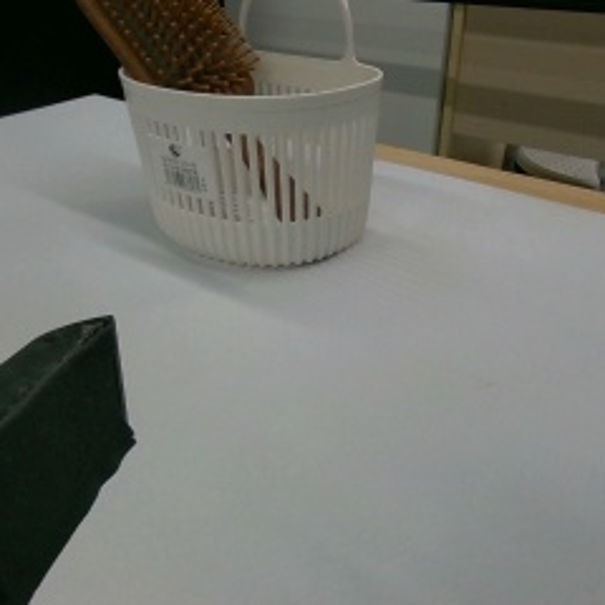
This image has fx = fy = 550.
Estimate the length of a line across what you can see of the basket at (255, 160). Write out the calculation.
True size ≈ 14.0 cm
Edge pixels: (150, 188), (375, 114)
Size in the image = √((375 - 150)² + (188 - 114)²) = 237 px
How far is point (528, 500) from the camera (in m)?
0.195
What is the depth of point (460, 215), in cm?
39.4
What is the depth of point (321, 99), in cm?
27.6
